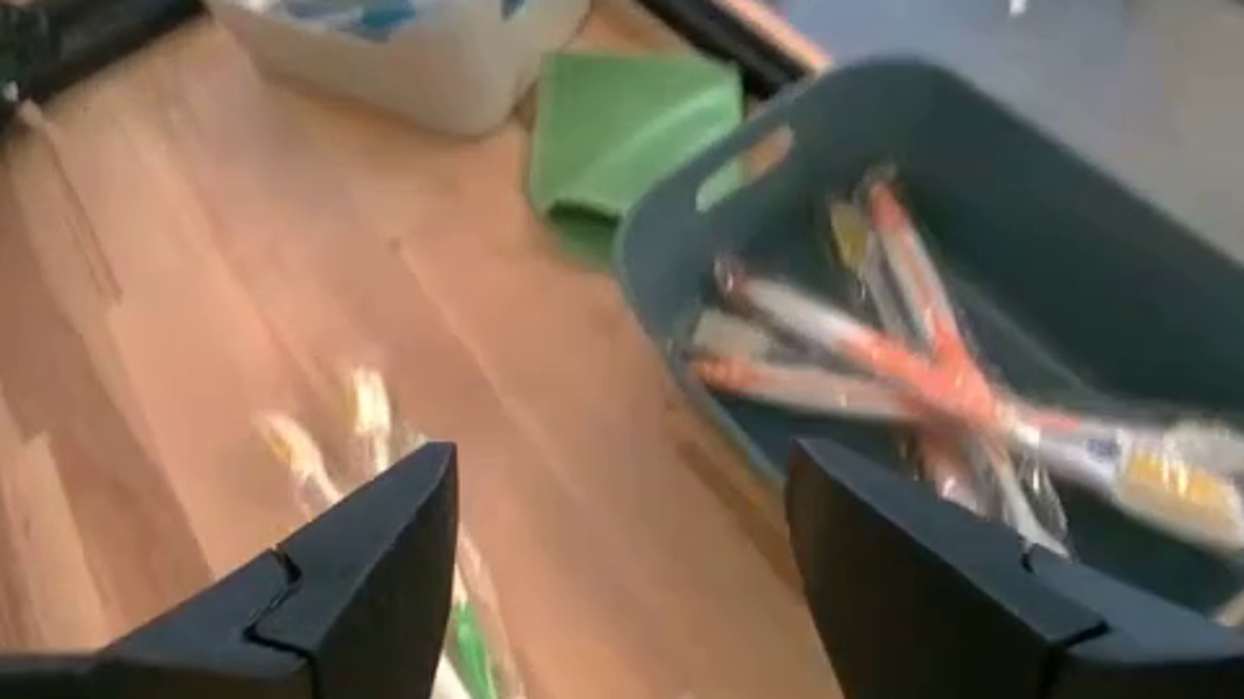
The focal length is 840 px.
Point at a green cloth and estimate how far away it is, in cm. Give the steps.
Pixel: (634, 113)
Edges: (534, 205), (678, 55)
Size in the image = sqrt((678 - 534)^2 + (205 - 55)^2) = 208 px
Physical size: about 10.3 cm
Depth = focal length * physical size / size in the image = 840 * 10.3 / 208 = 41.6 cm
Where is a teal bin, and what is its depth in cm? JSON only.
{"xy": [1115, 313], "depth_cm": 27.8}
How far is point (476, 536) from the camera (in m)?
0.319
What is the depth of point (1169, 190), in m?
1.273
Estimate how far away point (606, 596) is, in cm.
30.0
